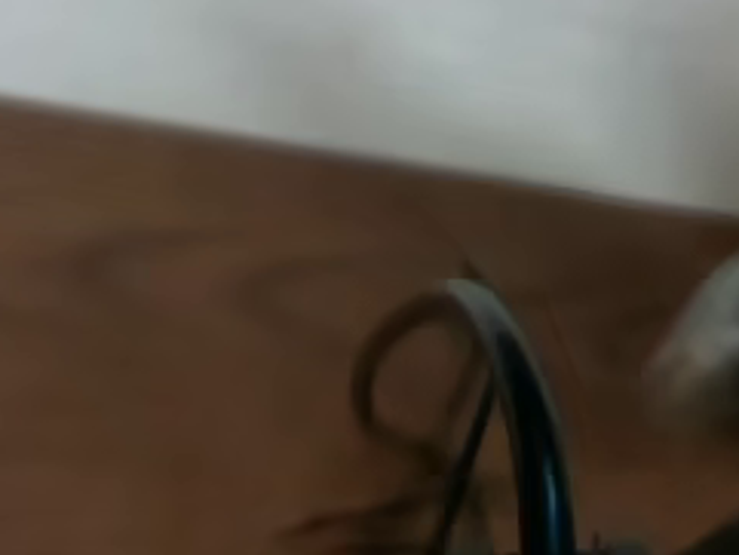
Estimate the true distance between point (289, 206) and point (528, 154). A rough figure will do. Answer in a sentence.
The distance separating point (289, 206) and point (528, 154) is roughly 14 centimetres.
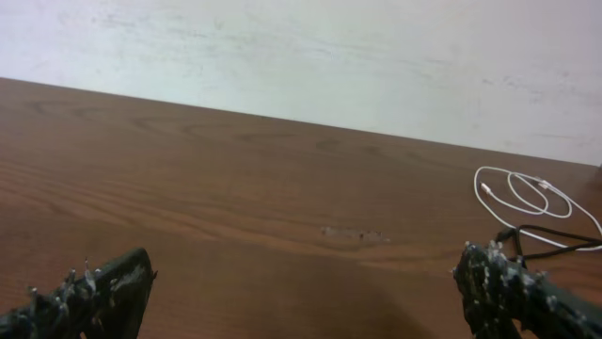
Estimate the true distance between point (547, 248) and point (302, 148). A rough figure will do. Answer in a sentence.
The distance separating point (547, 248) and point (302, 148) is roughly 36 centimetres.
